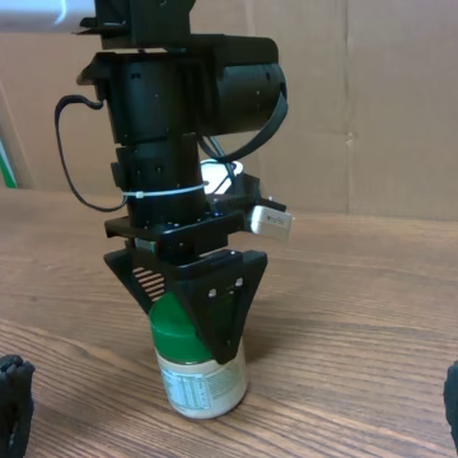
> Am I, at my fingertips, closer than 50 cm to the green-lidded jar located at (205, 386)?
Yes.
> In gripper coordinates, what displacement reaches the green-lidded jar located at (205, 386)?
Left: 3.2 cm, down: 15.8 cm, forward: 15.2 cm.
